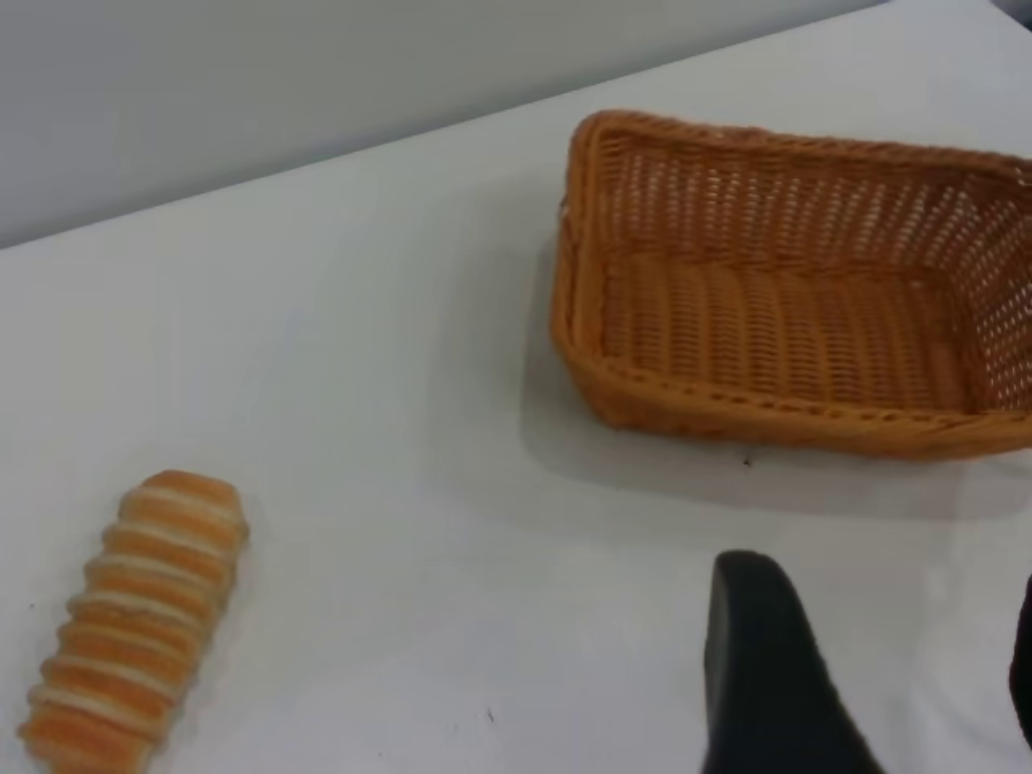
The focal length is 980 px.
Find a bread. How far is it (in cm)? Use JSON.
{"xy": [139, 621], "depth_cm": 43.5}
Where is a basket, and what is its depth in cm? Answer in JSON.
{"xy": [758, 413], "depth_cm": 49.7}
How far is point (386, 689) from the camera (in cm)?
46.9
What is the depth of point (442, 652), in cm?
48.3
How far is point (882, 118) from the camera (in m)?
0.783
